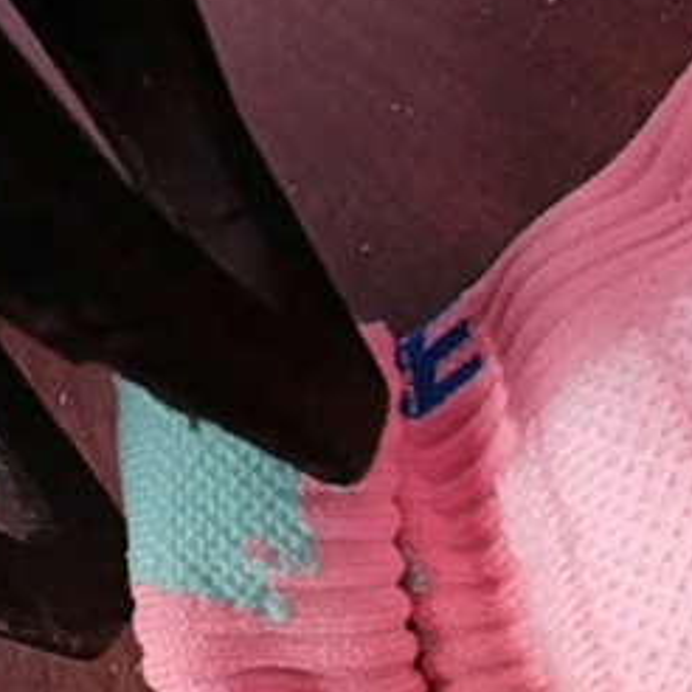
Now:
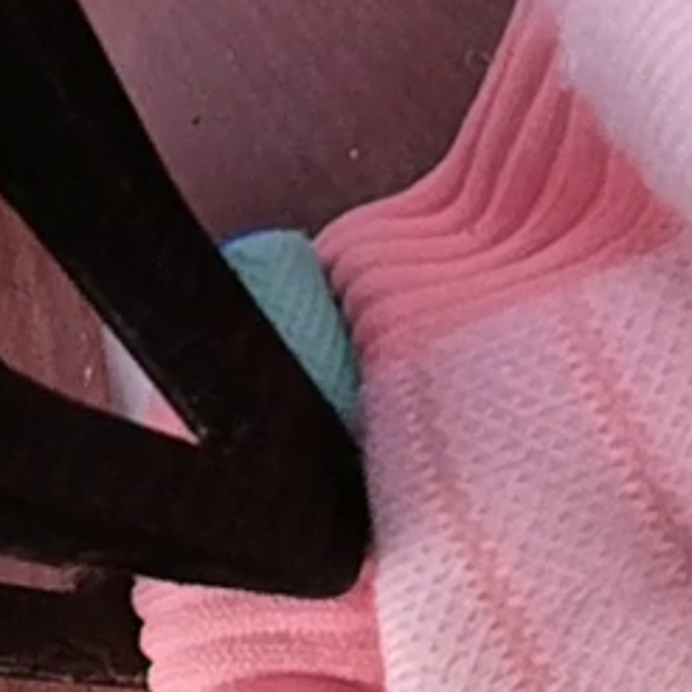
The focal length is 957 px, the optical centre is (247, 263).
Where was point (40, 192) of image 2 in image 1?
moved
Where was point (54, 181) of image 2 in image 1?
moved
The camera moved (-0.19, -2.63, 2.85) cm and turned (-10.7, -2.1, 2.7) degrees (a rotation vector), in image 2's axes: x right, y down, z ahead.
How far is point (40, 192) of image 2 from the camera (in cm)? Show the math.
Match in image 1: it moved, so can't triangulate
Depth by eye ~ 8.3 cm
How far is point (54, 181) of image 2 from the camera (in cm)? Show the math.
Match in image 1: it moved, so can't triangulate
Depth by eye ~ 8.2 cm
